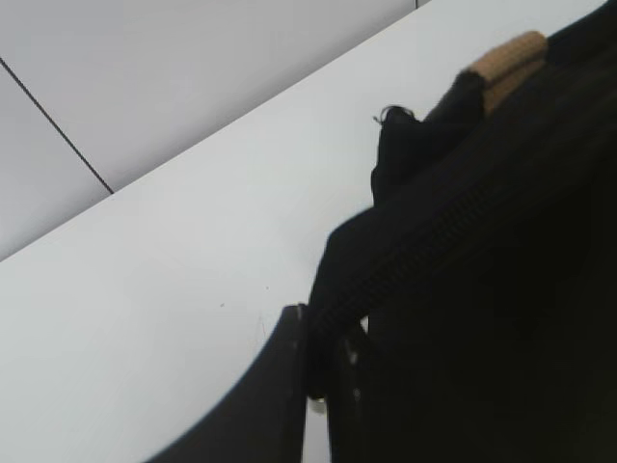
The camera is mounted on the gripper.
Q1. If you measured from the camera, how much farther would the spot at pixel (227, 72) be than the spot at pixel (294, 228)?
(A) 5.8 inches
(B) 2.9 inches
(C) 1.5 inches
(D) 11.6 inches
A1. B

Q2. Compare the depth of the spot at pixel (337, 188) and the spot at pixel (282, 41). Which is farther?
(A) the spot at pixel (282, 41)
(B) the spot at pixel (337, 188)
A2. A

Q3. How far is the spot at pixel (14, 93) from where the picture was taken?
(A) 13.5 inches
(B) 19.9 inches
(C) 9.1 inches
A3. A

